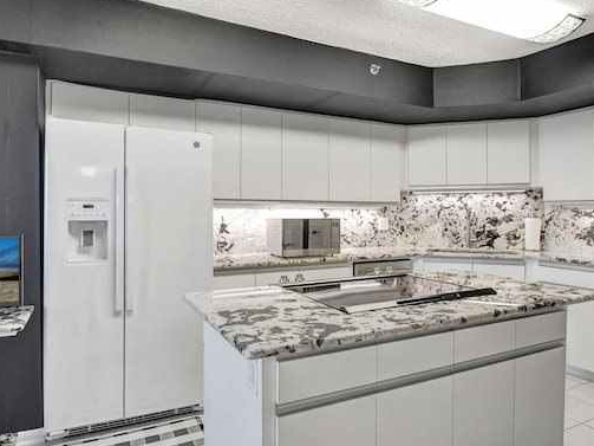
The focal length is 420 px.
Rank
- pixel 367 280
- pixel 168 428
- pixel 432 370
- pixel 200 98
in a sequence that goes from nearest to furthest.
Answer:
pixel 432 370 → pixel 367 280 → pixel 168 428 → pixel 200 98

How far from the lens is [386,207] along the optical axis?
4.57 m

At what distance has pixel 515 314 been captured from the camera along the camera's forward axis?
5.80 ft

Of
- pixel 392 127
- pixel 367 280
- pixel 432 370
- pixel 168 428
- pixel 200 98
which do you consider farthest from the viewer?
pixel 392 127

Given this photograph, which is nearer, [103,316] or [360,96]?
[103,316]

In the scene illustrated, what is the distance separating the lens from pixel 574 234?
396cm

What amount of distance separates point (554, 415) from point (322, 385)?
4.26ft

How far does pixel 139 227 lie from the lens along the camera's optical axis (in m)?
2.57

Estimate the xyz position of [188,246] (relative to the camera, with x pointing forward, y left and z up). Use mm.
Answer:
(2707, 695, -150)

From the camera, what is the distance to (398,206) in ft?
15.2

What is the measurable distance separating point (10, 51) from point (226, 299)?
196 cm

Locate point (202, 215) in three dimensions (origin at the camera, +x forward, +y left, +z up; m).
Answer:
(2.75, 0.62, 0.05)

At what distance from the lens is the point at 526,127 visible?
3927 mm

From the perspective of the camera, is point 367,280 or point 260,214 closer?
point 367,280

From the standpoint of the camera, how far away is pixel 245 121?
349 centimetres

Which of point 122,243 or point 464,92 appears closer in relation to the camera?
point 122,243

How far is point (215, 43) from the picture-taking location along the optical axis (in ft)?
9.02

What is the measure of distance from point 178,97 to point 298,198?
4.20 feet

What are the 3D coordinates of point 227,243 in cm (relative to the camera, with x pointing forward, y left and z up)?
(373, 61, -18)

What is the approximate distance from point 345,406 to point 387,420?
0.20 m

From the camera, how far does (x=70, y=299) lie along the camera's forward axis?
7.91ft

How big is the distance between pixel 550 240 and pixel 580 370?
1.33m

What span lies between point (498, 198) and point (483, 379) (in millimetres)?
3116
